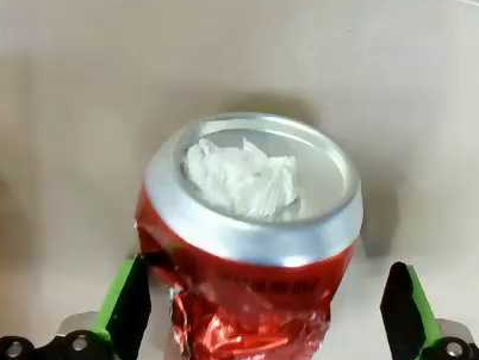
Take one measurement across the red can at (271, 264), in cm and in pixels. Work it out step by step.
Physical size ≈ 5.2 cm
Opposite edges: (161, 275), (352, 256)
Size in pixels = √((352 − 161)² + (275 − 256)²) = 192 px
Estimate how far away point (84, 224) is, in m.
0.14
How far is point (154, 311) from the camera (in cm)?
16.3
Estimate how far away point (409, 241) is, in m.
0.15
